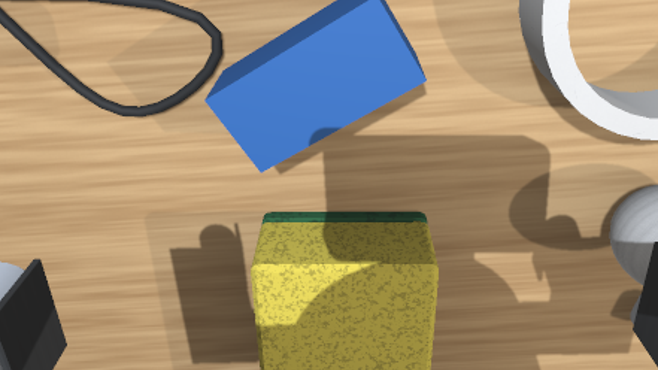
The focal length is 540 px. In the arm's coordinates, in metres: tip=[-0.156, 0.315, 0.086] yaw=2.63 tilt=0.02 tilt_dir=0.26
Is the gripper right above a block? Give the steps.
Block: at (317, 78)
Spot straight below the gripper: (346, 106)
Gap right in the picture ≈ -0.008 m
Gap up in the picture ≈ 0.009 m
Picture right, in the arm's axes = (cos(yaw), sin(yaw)) = (cos(2.63), sin(2.63)) = (-0.872, 0.490)
Picture up, in the arm's axes = (-sin(yaw), cos(yaw)) = (-0.490, -0.872)
Move = gap right · picture right + gap up · picture up = -0.008 · (-0.872, 0.490) + 0.009 · (-0.490, -0.872) = (0.003, -0.012) m
New position = tip + move = (-0.156, 0.315) + (0.003, -0.012) = (-0.153, 0.303) m
Length of the move = √(0.003² + (-0.012)²) = 0.012 m
Lined up (within 0.02 m)? 0.012 < 0.02, so yes
